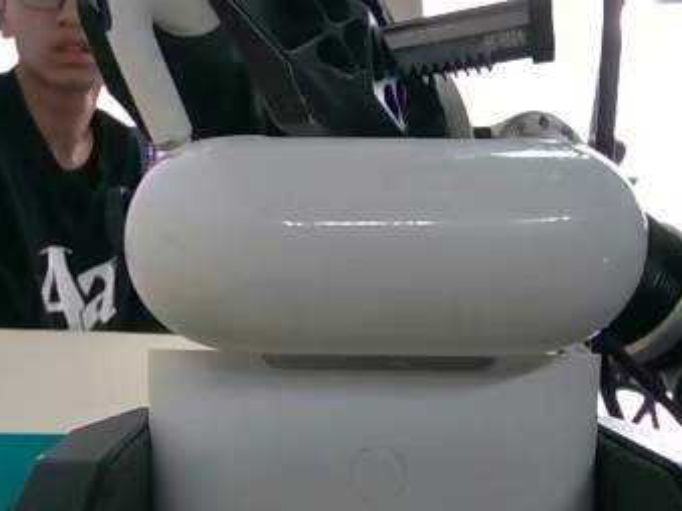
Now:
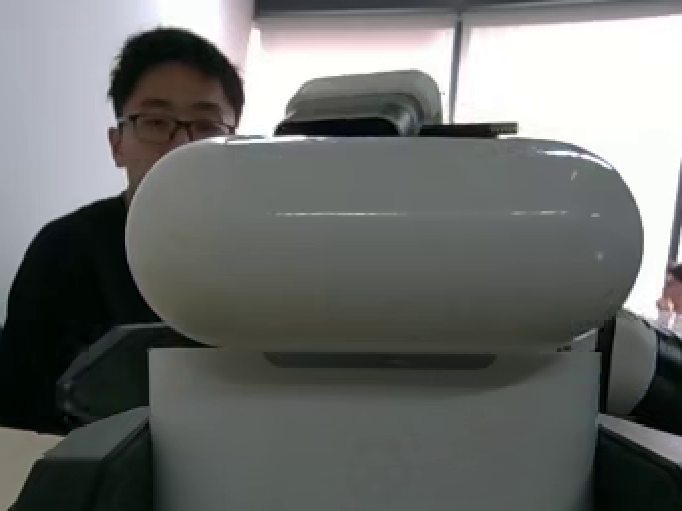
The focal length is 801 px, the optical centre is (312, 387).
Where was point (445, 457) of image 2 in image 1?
moved
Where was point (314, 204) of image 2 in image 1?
moved
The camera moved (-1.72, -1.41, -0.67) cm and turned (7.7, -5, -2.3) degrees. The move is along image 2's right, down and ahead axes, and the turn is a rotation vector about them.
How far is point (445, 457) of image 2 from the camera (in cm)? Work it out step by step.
Same point in image 1: it moved, so can't triangulate
Depth ≈ 8.6 cm
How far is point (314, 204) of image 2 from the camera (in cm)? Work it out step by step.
Same point in image 1: it moved, so can't triangulate
Depth ≈ 7.6 cm
